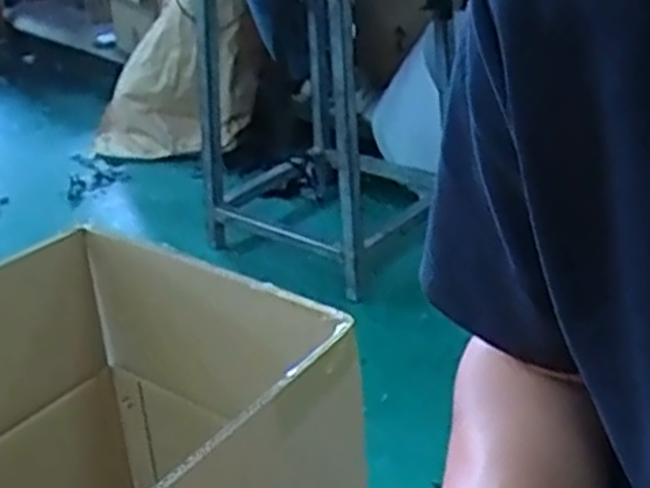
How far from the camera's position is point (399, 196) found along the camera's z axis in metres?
1.793

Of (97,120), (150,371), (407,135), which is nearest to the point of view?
(150,371)

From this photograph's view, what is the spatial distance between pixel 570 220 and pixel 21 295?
50.9 centimetres

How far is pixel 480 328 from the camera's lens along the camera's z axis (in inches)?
17.44

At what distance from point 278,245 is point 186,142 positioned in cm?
56.5

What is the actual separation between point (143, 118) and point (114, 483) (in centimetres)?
137.0

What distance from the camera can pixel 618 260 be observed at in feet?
1.000

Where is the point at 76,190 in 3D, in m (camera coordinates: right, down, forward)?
(-0.583, -0.125, 2.015)

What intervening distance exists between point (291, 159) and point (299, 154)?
0.104 feet

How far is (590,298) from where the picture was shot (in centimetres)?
32.5

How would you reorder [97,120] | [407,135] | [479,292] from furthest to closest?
1. [97,120]
2. [407,135]
3. [479,292]

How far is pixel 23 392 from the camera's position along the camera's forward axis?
731 millimetres

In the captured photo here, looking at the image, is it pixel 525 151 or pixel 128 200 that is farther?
pixel 128 200

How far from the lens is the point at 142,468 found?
85.9cm

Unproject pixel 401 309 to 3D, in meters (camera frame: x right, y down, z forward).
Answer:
(0.136, 0.115, 1.501)

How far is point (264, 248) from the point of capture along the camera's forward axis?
1.671 metres

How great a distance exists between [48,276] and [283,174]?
116.0 centimetres

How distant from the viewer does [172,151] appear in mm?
2137

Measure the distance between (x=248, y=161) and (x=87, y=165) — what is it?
391mm

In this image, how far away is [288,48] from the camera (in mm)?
1760

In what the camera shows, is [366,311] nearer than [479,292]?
No

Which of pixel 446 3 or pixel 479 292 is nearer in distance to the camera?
pixel 479 292

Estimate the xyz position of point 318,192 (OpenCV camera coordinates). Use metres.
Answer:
(-0.013, -0.114, 1.868)
